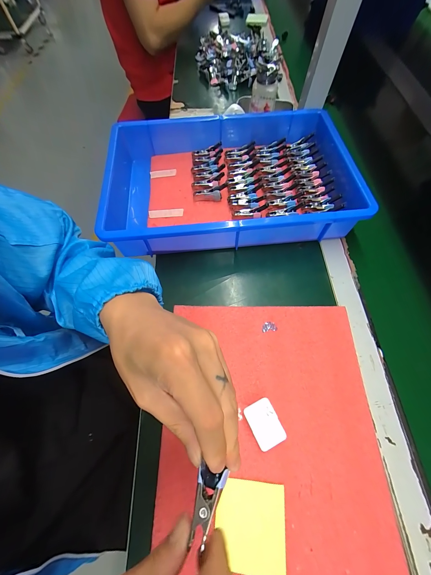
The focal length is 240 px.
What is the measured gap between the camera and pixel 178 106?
2.071ft

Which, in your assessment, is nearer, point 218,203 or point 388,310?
point 218,203

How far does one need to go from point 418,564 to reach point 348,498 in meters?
0.084

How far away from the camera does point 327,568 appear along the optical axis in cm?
24.3

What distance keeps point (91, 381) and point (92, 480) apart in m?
0.141

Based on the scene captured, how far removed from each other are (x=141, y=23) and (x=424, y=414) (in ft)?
4.207

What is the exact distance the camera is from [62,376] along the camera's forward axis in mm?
344

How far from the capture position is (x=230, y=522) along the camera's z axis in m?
0.318

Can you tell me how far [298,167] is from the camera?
0.481 metres

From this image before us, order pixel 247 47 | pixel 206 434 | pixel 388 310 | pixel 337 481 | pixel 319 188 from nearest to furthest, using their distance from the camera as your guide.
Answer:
pixel 206 434 → pixel 337 481 → pixel 319 188 → pixel 388 310 → pixel 247 47

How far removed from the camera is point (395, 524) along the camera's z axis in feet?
0.848

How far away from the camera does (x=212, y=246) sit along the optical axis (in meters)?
0.416

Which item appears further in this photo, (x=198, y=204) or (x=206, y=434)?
(x=198, y=204)

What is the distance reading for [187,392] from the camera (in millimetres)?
143

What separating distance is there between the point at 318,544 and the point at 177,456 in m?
0.174

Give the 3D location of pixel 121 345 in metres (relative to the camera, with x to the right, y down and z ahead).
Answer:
(-0.067, 0.041, 0.169)

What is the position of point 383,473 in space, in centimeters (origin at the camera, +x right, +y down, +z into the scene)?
(19.7, 21.9, 27.8)

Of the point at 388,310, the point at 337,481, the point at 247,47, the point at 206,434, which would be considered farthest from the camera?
the point at 247,47

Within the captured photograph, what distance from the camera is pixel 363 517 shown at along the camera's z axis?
0.259m

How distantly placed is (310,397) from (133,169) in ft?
1.843

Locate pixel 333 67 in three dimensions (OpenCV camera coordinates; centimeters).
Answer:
(21.1, -39.4, 42.4)

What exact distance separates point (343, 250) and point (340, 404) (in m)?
0.256
